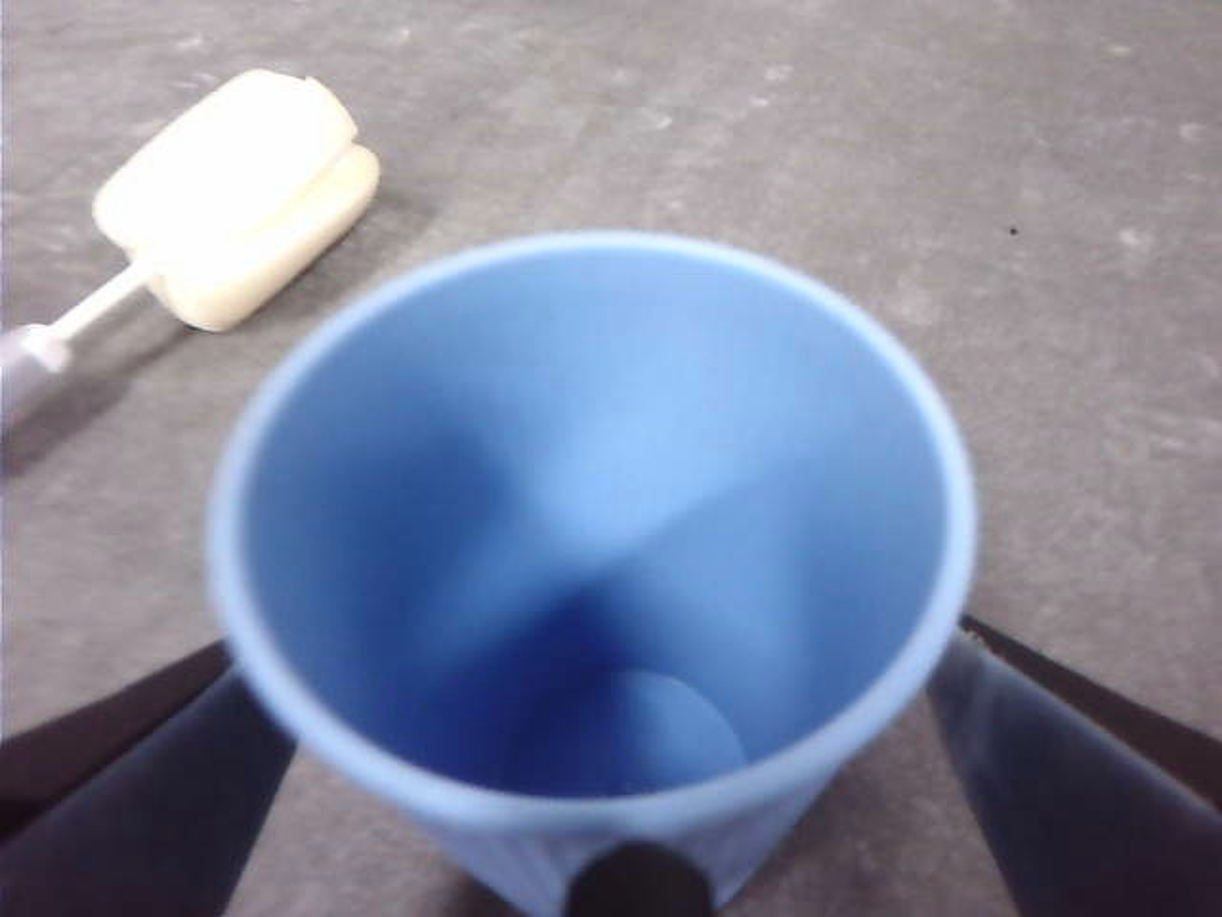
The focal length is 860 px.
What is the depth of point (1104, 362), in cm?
25.6
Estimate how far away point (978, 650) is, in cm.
11.6
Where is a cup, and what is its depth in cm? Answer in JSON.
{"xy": [592, 574], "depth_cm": 16.0}
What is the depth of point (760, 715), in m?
0.158
